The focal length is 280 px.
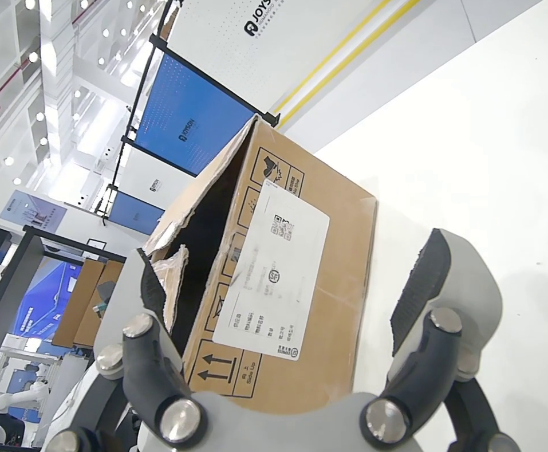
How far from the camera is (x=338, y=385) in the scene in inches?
9.18

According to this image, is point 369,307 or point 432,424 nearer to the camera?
point 432,424

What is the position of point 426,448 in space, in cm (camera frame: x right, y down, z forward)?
(10.5, 15.6, 18.0)

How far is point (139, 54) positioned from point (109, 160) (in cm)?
215.1

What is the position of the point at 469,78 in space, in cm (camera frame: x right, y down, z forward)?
(19.8, -15.0, 25.3)

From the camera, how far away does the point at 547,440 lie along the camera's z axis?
127 millimetres

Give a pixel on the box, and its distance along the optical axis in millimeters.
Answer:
(282,284), 220 millimeters

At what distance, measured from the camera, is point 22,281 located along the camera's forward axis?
95.1 centimetres

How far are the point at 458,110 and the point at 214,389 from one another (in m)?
0.319

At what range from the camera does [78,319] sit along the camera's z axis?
966 millimetres

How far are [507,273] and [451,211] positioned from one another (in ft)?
0.222

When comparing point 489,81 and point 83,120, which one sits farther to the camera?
point 83,120

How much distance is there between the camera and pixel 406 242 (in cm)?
25.3

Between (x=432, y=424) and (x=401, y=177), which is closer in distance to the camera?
(x=432, y=424)

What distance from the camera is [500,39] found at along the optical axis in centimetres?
23.7

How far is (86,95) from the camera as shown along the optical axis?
5215 millimetres

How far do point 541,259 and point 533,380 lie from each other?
0.073 metres

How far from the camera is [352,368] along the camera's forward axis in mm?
245
